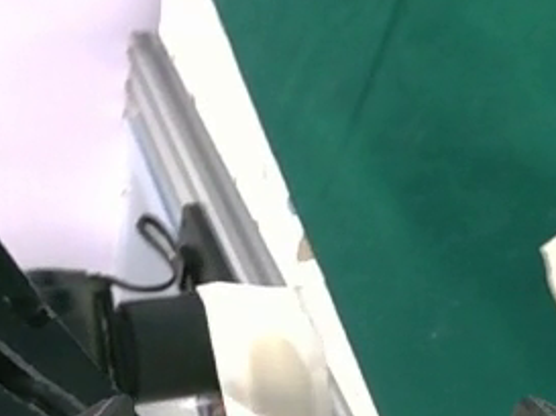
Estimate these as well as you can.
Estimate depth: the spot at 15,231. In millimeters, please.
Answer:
760 mm.
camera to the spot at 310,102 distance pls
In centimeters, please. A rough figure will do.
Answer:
37 cm.
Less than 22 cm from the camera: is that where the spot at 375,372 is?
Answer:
No.
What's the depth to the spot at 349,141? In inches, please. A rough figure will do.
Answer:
13 in.
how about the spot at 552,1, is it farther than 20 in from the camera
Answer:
No.
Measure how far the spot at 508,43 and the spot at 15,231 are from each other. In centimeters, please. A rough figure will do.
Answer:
61 cm.
